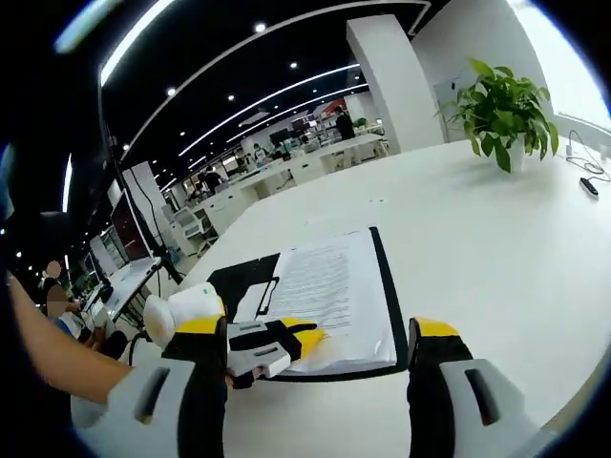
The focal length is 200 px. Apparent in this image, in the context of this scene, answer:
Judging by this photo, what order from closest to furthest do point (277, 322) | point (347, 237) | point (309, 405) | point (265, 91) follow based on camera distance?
point (309, 405), point (277, 322), point (347, 237), point (265, 91)

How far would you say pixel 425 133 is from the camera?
2197 mm

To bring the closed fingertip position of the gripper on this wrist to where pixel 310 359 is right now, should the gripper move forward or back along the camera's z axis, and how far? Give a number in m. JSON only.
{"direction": "forward", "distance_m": 0.081}

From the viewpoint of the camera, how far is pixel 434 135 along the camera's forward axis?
7.180 feet

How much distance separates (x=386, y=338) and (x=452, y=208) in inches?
13.24

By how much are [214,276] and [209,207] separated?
8.330ft

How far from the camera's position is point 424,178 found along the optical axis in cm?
56.7

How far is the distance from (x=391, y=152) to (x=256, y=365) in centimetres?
321.8

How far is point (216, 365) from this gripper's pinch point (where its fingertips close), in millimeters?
73

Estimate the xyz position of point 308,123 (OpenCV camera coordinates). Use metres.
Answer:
(-0.131, -2.832, 4.618)

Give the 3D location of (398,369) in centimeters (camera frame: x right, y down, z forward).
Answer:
(9.0, 14.4, 16.5)

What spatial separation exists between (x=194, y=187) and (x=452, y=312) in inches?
243.83

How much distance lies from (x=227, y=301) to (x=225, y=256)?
27.7 centimetres

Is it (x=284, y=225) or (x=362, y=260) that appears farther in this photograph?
(x=284, y=225)

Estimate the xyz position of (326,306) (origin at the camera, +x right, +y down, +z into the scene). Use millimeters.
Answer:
(17, 104, 276)

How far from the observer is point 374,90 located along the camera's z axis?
223.5 cm

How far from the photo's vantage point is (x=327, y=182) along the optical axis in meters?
0.947

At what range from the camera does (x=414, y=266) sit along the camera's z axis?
11.34 inches

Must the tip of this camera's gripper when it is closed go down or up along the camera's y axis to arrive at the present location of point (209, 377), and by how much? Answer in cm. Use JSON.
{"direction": "down", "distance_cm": 1.8}

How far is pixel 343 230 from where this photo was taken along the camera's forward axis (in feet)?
1.576

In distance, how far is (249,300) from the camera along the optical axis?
0.375 m

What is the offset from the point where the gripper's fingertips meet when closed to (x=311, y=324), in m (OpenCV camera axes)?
(-0.007, 0.059, 0.123)

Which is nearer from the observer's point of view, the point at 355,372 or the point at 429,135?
the point at 355,372

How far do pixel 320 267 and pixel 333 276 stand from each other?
0.137 ft

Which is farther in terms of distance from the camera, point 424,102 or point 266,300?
point 424,102

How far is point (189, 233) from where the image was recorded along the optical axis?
9.690 feet

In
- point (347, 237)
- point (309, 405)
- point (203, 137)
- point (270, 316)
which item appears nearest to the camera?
point (309, 405)
